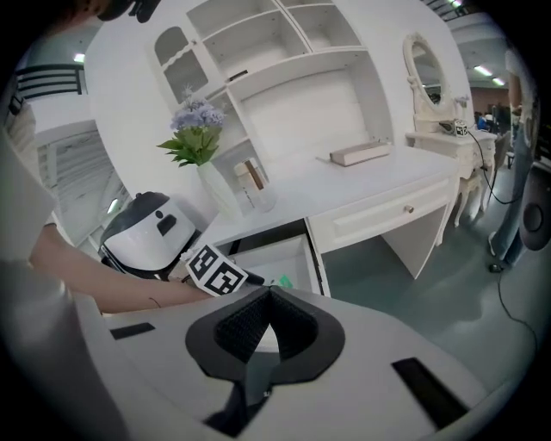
* **farther one between the surface at column 204, row 253 and the surface at column 200, row 278:** surface at column 204, row 253
* **the drawer at column 294, row 258 camera range (cm):** 45.6
* **estimated depth of the surface at column 235, row 320 (cm):** 6.5
